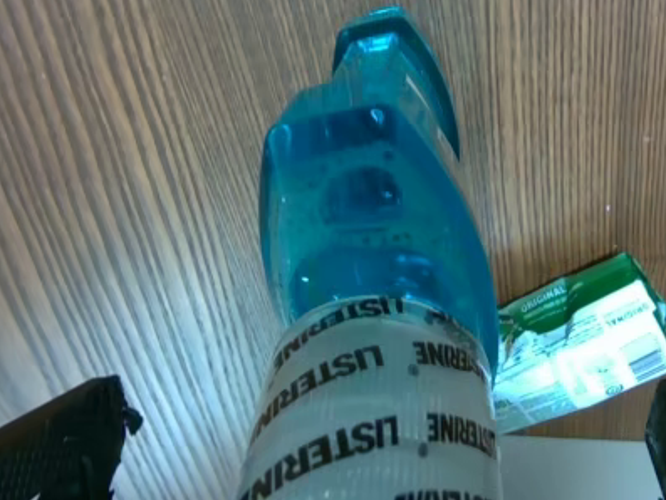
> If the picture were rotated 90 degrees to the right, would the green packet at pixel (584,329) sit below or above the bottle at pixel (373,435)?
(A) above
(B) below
(B)
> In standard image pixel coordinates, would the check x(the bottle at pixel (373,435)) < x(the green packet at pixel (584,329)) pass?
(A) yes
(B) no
(A)
